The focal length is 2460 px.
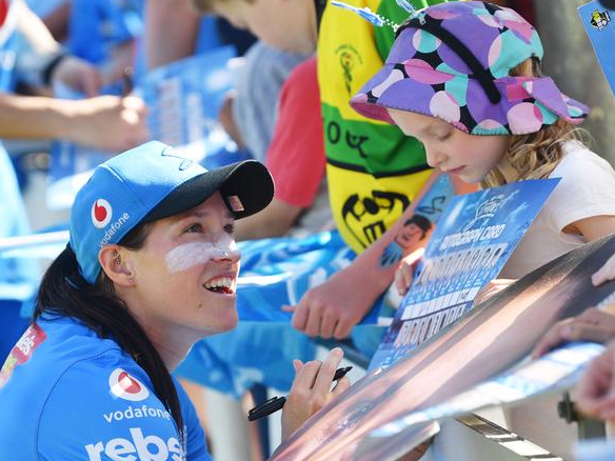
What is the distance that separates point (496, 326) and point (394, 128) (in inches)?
96.4

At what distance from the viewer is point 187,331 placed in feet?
15.5

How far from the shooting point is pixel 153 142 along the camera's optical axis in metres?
4.89

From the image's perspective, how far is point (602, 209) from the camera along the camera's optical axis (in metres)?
4.18

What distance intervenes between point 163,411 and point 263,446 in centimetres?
441

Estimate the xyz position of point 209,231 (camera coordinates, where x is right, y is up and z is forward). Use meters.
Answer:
(-0.19, 0.00, 4.70)

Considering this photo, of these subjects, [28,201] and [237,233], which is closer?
[237,233]

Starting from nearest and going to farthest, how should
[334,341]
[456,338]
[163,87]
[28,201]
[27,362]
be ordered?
[456,338] → [27,362] → [334,341] → [163,87] → [28,201]

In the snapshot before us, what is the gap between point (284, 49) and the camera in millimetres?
7105

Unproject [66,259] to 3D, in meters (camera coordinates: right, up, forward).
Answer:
(-0.48, -0.06, 4.93)

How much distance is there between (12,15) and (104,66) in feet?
13.6

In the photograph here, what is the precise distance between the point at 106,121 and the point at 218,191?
12.3 ft

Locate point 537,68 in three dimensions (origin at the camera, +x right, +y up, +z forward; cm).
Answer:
(43, 30, 462)

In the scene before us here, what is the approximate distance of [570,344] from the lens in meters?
2.65

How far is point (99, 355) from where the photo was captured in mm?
4206

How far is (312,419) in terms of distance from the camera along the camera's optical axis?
4.06 m

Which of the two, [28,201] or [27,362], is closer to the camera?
[27,362]

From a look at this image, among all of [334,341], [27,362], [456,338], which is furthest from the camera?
[334,341]

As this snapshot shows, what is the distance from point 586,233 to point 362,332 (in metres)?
1.56

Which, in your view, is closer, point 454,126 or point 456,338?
point 456,338

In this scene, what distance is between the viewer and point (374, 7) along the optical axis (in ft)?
18.3

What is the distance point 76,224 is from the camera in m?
4.75

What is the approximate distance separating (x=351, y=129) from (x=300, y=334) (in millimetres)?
617
